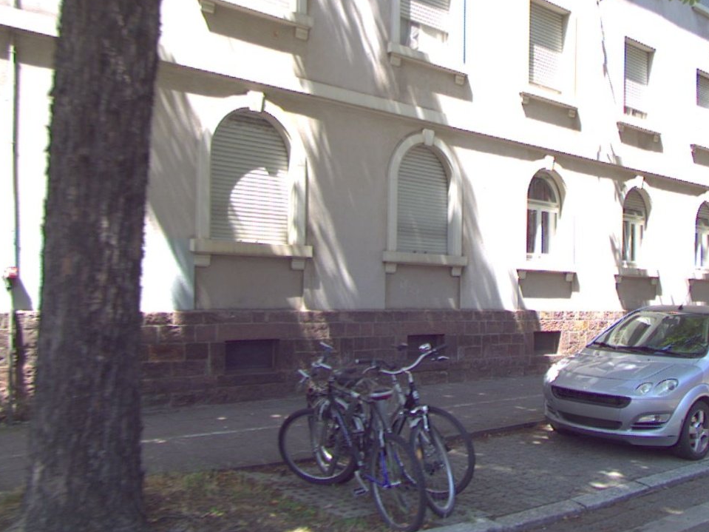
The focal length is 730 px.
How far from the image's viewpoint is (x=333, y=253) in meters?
10.4

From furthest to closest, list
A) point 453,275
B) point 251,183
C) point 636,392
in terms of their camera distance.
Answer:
point 453,275 → point 251,183 → point 636,392

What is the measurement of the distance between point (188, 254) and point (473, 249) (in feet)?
16.5

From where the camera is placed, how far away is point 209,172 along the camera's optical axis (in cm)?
933

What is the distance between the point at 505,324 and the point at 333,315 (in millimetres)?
3621

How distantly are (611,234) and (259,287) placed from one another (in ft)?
26.5

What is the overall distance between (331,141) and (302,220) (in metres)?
1.20

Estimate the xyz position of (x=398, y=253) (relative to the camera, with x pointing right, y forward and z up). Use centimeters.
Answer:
(66, 1094, 18)

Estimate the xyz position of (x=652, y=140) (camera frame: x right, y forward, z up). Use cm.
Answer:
(638, 1556, 258)

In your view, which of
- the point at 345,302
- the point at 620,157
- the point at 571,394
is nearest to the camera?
the point at 571,394

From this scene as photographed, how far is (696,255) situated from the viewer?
56.3 ft

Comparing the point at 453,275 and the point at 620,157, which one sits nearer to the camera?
the point at 453,275

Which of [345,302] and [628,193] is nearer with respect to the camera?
[345,302]

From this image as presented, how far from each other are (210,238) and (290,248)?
1148 millimetres

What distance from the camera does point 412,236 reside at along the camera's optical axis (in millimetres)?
11428

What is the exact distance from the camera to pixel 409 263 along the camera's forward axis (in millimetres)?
11245

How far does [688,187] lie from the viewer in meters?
16.5

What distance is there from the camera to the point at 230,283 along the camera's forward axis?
940 cm

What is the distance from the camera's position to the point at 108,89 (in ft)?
12.6

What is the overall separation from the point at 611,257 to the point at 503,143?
3724 millimetres

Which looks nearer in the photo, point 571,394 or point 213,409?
point 571,394

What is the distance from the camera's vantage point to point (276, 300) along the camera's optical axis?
9791 millimetres

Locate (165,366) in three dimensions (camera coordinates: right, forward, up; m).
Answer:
(-2.22, 8.71, -1.15)
